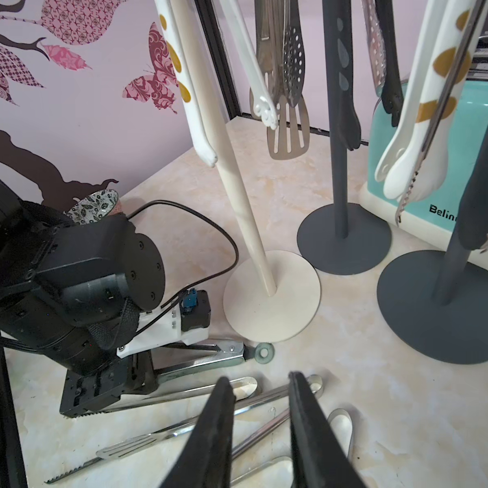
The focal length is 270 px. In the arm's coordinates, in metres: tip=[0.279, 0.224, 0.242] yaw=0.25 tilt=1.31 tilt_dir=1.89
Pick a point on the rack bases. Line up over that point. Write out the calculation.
Rack bases: pixel (446, 312)
Where the gripper would land: below the picture
Offset right in the picture ≈ 0.168 m
Offset up in the picture ≈ 0.143 m
Picture right, in the arm's axes = (cos(yaw), sin(yaw)) = (cos(0.25), sin(0.25)) = (0.969, 0.247)
Picture up, in the arm's axes = (-sin(yaw), cos(yaw)) = (-0.247, 0.969)
Move = offset right * picture right + offset up * picture up = 0.168 * (0.969, 0.247) + 0.143 * (-0.247, 0.969) = (0.127, 0.180) m
New position = tip + move = (0.279, 0.224) + (0.127, 0.180) = (0.406, 0.404) m
Distance to move = sqrt(0.127^2 + 0.180^2) = 0.220 m
Lined up before the move (within 0.02 m)? 0.220 >= 0.02, so no
